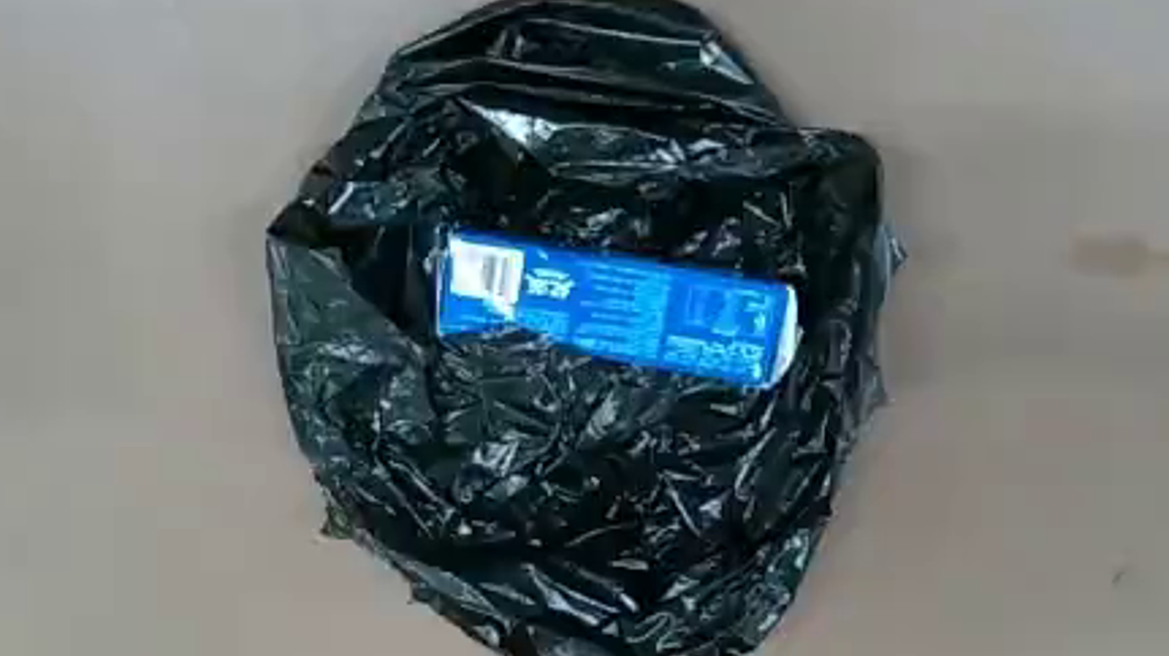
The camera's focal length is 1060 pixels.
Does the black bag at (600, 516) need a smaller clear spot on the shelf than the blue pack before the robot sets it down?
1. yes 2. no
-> 2
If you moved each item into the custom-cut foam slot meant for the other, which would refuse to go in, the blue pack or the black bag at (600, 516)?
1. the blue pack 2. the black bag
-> 2
